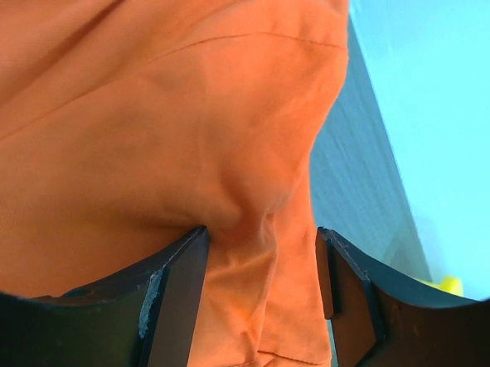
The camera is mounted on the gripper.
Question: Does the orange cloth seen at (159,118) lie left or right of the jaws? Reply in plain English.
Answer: Relative to the gripper, the orange cloth seen at (159,118) is on the left.

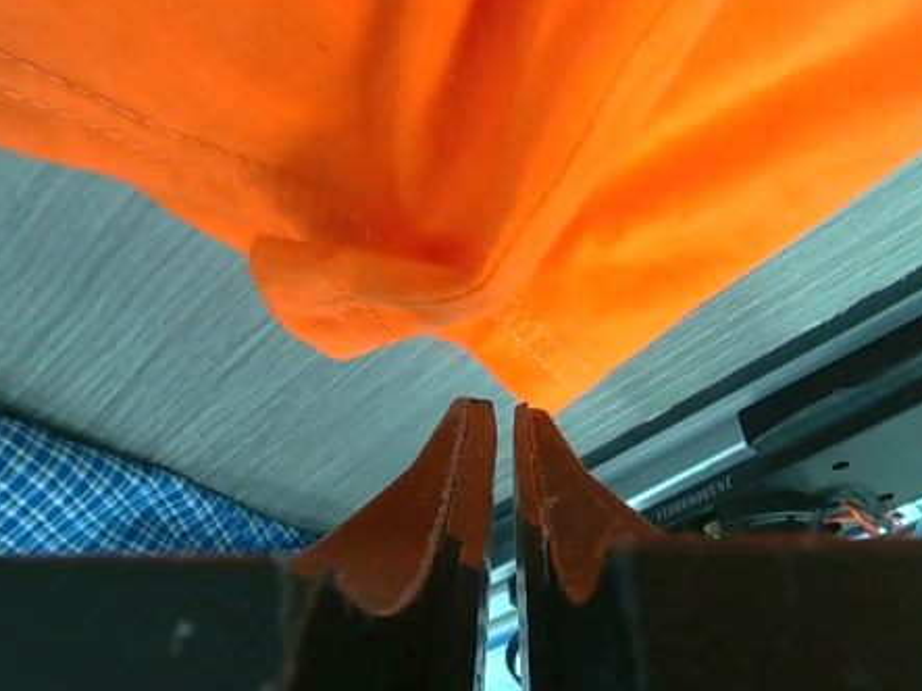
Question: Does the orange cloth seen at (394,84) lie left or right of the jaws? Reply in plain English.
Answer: Relative to the gripper, the orange cloth seen at (394,84) is on the left.

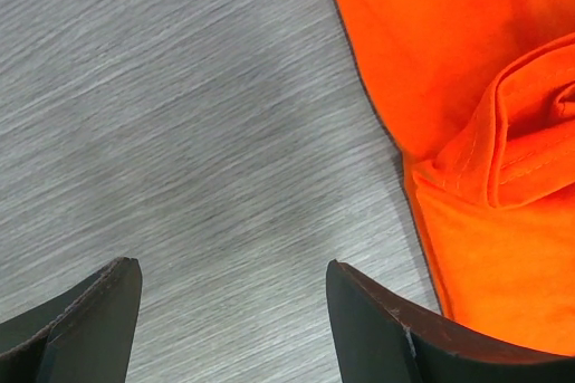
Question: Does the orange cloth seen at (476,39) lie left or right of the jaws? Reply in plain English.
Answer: Relative to the gripper, the orange cloth seen at (476,39) is on the right.

